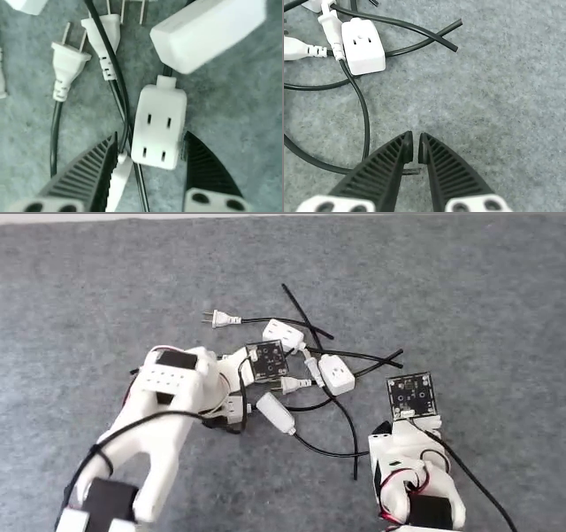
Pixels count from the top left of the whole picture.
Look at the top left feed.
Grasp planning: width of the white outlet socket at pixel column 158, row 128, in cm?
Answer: 3.0 cm.
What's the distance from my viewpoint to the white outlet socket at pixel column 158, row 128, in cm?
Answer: 11.9 cm.
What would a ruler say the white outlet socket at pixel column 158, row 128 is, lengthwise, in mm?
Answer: 58 mm.
